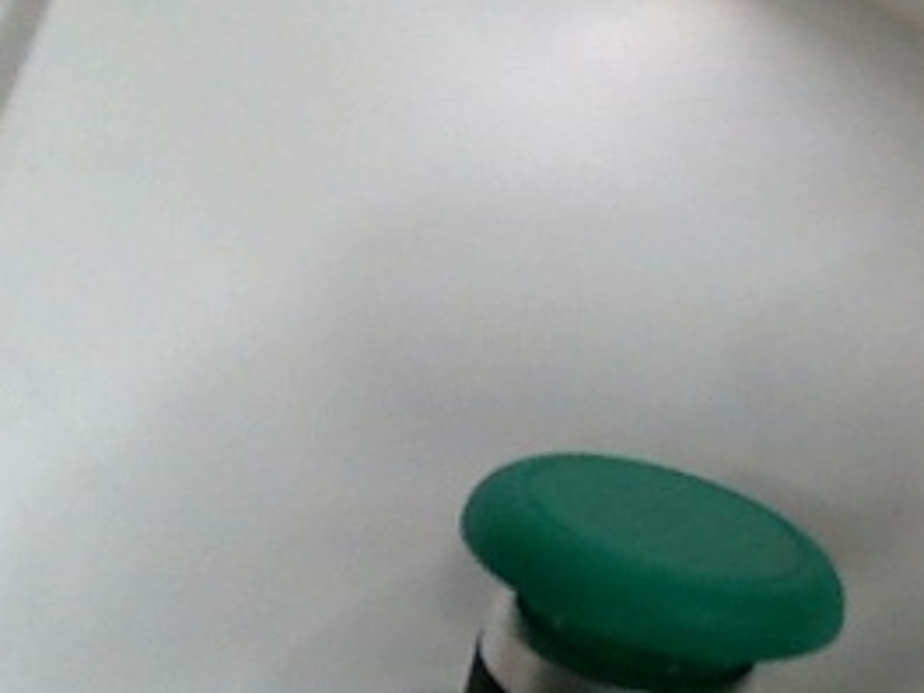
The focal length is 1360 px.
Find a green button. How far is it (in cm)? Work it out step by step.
Pixel: (659, 586)
Endpoints: (465, 536), (841, 620)
Apparent size = √((841 - 465)² + (620 - 536)²) = 385 px
True size ≈ 3.6 cm
Depth = focal length · true size / apparent size = 1360 · 3.6 / 385 = 12.7 cm
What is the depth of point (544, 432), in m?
0.170
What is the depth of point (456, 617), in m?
0.175
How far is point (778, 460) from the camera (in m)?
0.168
